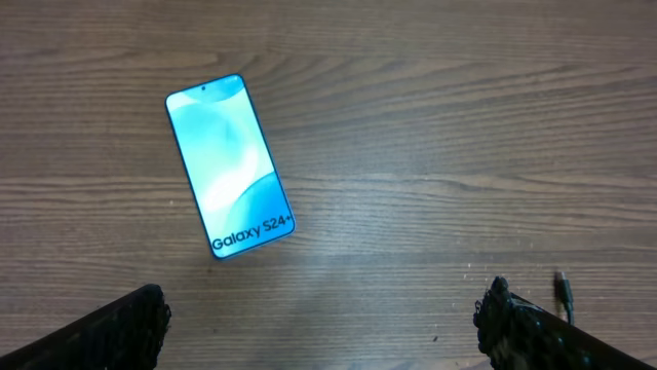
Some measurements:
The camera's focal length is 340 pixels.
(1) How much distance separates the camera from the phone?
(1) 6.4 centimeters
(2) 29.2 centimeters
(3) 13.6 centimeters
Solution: (2)
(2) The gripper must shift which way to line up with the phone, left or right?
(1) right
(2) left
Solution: (2)
